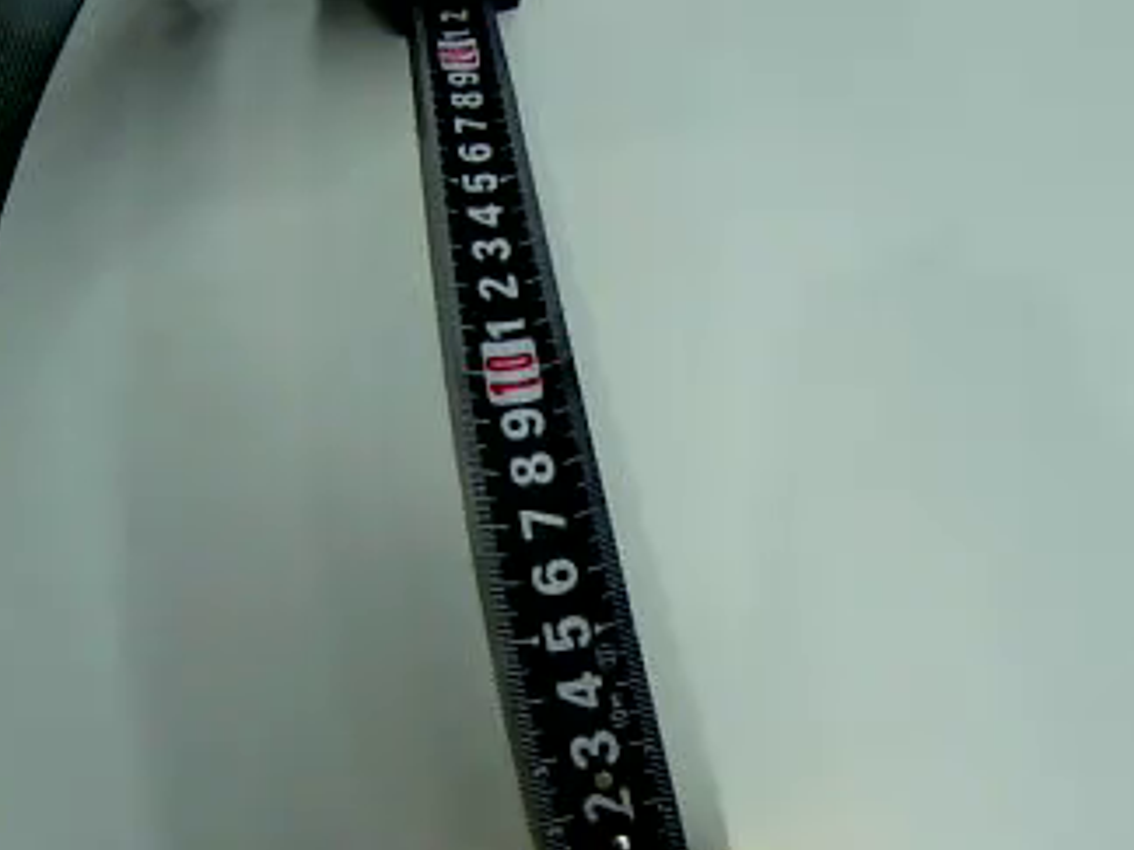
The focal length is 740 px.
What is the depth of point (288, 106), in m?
0.172
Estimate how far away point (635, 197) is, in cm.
15.9
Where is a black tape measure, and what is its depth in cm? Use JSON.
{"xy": [554, 599], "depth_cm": 12.3}
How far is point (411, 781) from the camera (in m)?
0.131
